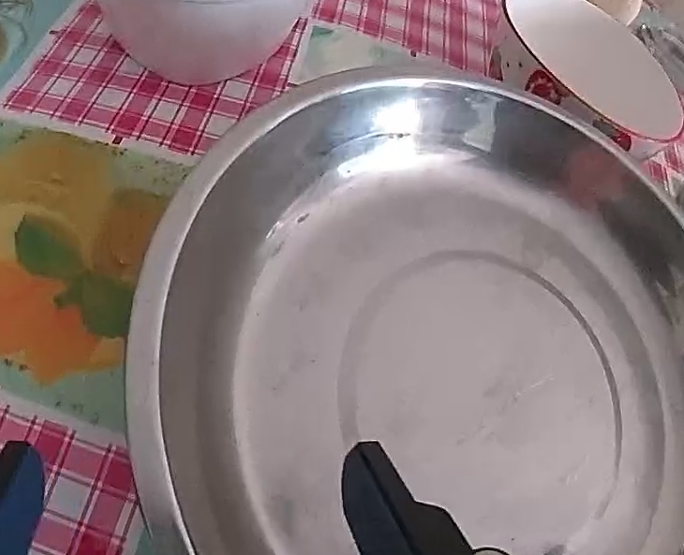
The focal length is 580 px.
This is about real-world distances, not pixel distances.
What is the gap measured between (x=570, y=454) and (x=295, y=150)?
0.14 metres

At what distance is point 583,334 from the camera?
0.21 metres

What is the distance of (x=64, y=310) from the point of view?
0.19 metres

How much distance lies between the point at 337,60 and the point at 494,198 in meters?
0.13

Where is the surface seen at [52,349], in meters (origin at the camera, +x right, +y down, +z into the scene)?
(-0.100, 0.025, 0.180)

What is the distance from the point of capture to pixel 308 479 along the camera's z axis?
0.514ft

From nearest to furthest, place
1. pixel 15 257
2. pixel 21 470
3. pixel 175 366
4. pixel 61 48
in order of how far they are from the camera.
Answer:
pixel 21 470
pixel 175 366
pixel 15 257
pixel 61 48

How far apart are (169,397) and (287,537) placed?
0.178 feet

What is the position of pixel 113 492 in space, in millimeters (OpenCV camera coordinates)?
(-70, 69, 163)

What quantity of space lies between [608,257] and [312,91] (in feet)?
0.44

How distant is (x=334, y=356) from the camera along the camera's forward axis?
0.578ft

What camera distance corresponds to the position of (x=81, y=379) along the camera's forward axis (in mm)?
179

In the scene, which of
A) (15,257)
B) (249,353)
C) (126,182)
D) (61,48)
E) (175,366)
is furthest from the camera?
(61,48)

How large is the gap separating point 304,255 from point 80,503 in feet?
0.35

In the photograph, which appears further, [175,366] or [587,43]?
[587,43]

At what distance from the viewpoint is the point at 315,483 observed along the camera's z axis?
0.16m

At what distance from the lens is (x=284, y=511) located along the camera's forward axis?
150 millimetres

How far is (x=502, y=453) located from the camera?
0.589 ft

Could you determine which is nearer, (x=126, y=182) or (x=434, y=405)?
(x=434, y=405)

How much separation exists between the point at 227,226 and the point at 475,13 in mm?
283

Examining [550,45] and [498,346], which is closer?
[498,346]

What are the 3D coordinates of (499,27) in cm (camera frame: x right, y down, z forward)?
(8.5, -12.2, 26.2)

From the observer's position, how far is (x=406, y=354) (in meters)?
0.18
